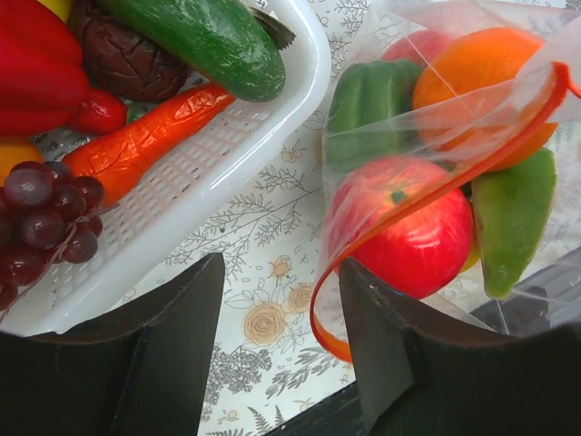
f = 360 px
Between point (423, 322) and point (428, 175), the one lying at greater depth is point (428, 175).
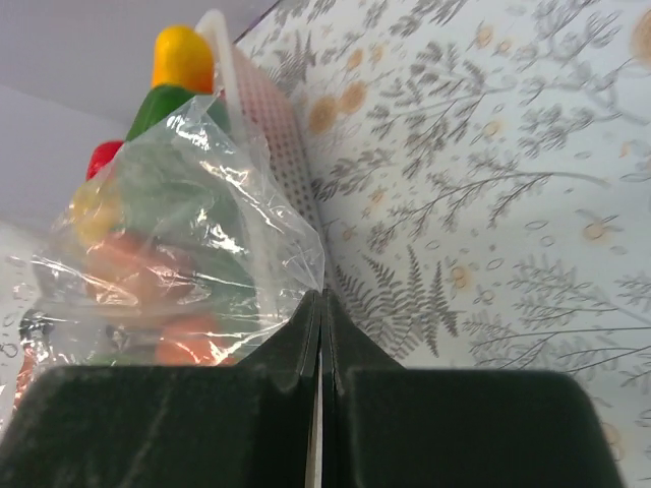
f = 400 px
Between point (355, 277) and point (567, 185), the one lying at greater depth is point (355, 277).
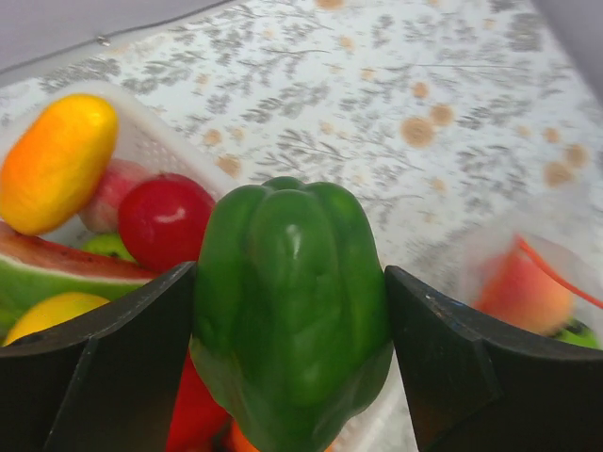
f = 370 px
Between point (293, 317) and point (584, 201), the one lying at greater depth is point (584, 201).
